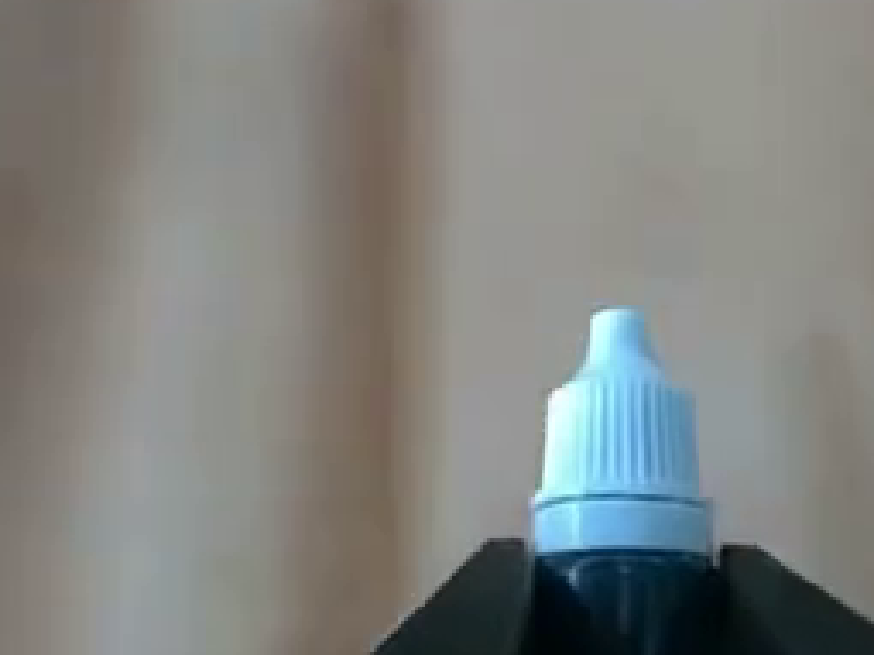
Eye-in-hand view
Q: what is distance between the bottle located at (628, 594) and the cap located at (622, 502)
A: 0.8 cm
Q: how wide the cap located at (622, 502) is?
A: 1.4 cm
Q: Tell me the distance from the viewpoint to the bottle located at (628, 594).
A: 9.6 cm
